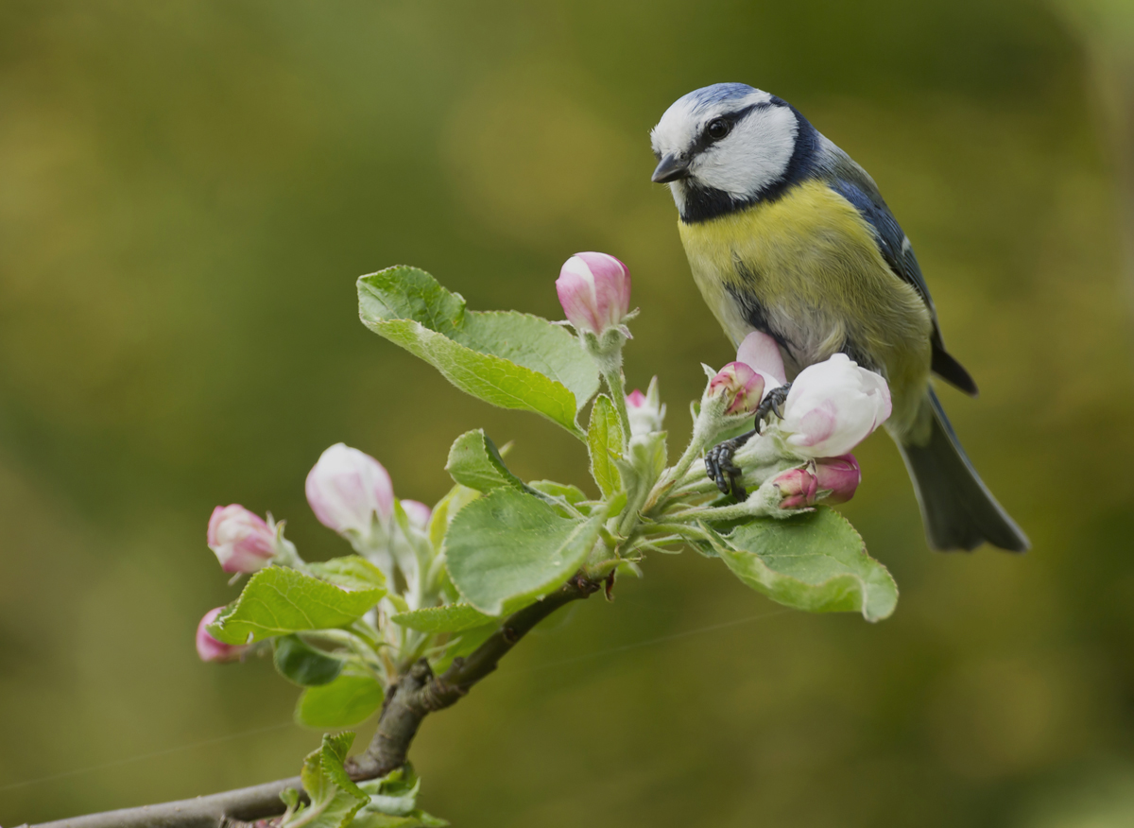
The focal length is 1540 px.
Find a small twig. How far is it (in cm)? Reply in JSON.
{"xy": [449, 684], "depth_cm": 23.7}
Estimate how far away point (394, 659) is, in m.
0.252
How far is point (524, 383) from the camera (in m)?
0.233
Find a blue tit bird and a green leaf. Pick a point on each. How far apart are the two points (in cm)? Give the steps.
Blue tit bird: at (817, 284), depth ≈ 31.7 cm
Green leaf: at (481, 346), depth ≈ 25.9 cm
Gap across the image ≈ 6.8 cm
Depth gap = 31.7 − 25.9 = 5.8 cm
Total distance = √(gap across the image² + depth gap²) = √(6.8² + 5.8²) = 8.9 cm
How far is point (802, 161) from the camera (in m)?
0.325
